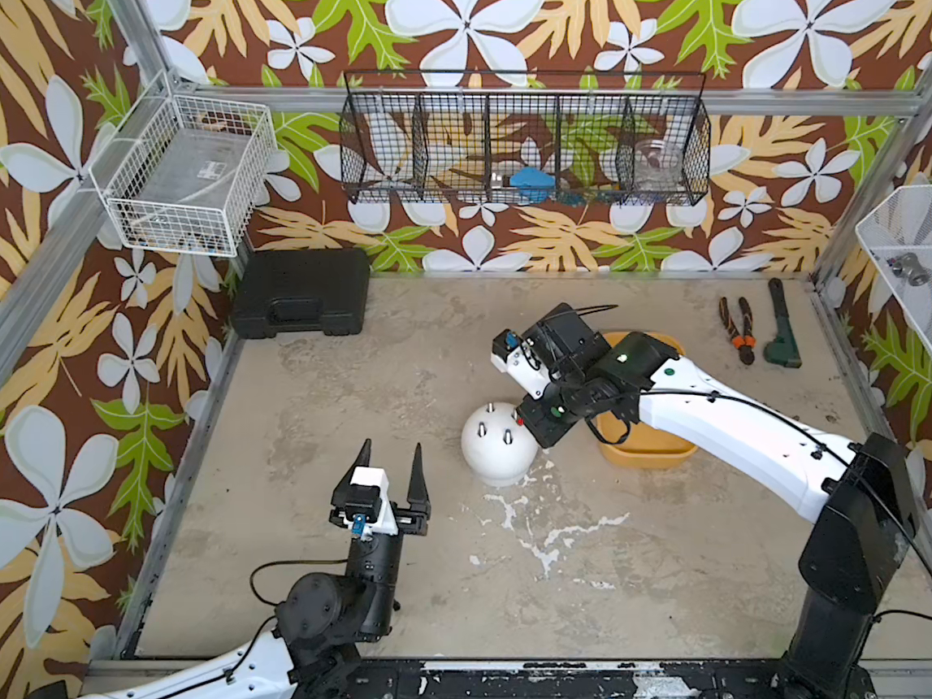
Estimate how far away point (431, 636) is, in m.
0.814
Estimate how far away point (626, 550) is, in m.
0.879
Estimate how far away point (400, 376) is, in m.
1.077
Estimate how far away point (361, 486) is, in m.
0.588
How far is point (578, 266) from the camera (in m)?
1.256
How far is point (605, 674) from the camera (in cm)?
78.3
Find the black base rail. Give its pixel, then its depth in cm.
(740, 696), 75.4 cm
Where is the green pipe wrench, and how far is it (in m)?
(783, 349), 1.102 m
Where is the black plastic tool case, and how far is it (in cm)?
(308, 291), 120.6 cm
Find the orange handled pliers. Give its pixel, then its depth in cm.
(745, 343), 110.8 cm
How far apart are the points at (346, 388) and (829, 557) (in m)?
0.800
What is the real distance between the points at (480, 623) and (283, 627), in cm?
33.4
